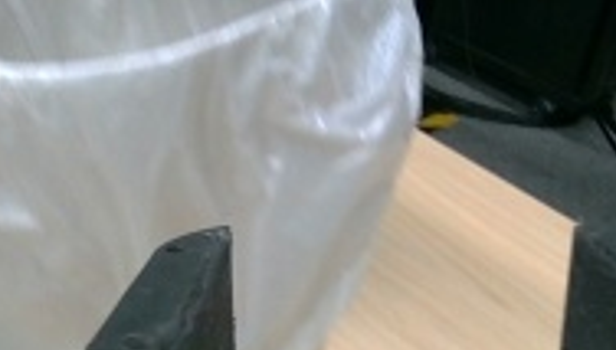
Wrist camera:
The distance from the camera to the spot at pixel (394, 315) minus the distance to the white bag at (90, 86) comes out to 255 mm.
From the viewpoint of this photo, the spot at pixel (539, 171) is 1642 mm away.
For the spot at pixel (319, 181) versus the spot at pixel (155, 318), the deeper object is the spot at pixel (319, 181).
The distance from the camera to the spot at pixel (326, 158) is 253 mm.
